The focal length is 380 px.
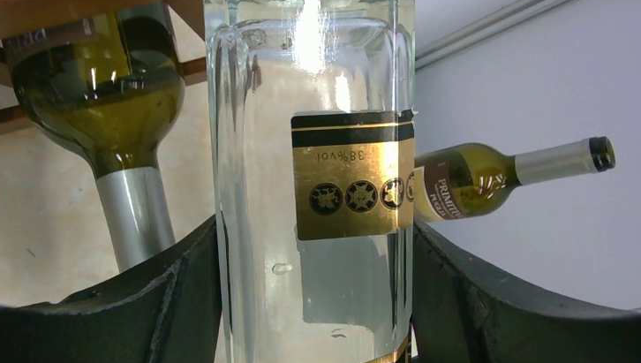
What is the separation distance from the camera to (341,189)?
10.7 cm

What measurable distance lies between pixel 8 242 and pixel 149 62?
0.194 m

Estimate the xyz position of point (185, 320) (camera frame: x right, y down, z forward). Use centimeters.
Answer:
(-3.2, 3.2, 8.9)

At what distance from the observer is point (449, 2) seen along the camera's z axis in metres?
0.595

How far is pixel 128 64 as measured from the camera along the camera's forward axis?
17.2 cm

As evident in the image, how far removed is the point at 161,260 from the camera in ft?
0.315

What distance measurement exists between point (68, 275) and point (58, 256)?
16mm

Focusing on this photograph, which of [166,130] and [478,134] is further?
[478,134]

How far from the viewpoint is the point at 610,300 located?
19.93 inches

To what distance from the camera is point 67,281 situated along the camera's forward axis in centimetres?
28.6

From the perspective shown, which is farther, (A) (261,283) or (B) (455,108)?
(B) (455,108)

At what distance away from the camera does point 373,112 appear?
0.348 feet

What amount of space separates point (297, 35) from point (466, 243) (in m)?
0.625

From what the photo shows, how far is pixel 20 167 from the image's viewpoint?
0.915 feet

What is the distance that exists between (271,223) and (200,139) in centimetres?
30.2

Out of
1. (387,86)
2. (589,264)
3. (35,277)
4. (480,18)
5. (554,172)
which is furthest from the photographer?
(480,18)

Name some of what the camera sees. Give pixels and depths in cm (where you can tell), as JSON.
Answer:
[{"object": "rack slat", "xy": [42, 2], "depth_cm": 12.7}, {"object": "clear bottle", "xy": [312, 139]}]

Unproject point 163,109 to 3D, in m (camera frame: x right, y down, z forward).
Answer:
(-0.078, -0.036, 0.188)
